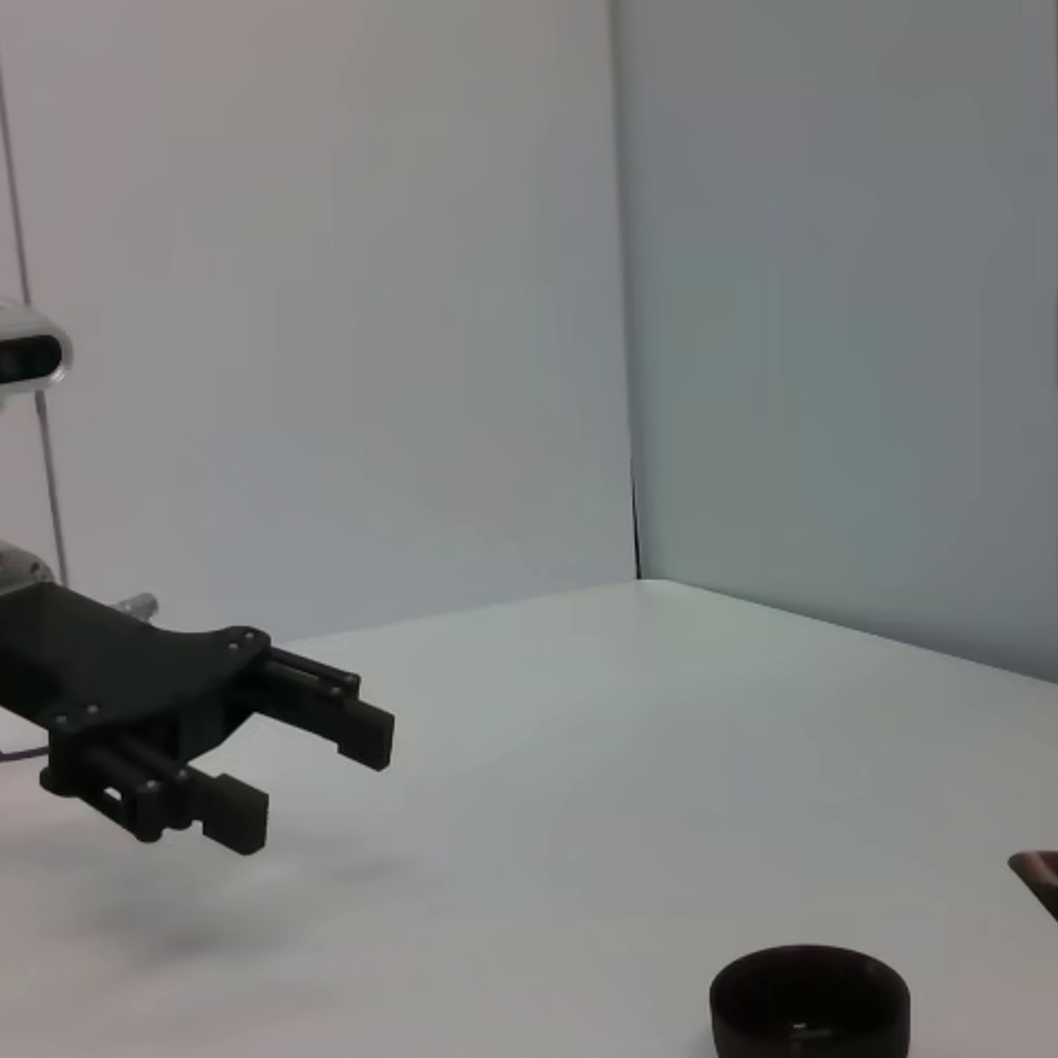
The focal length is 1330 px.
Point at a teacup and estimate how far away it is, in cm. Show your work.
Location: (807, 1003)
Edges: (710, 1001), (909, 1001)
Apparent size = 909 - 710 = 199 px
True size: about 5.3 cm
Depth = focal length * true size / apparent size = 1330 * 5.3 / 199 = 35.4 cm
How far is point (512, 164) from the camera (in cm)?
90.9
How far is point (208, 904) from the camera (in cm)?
48.0
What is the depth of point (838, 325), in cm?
80.3
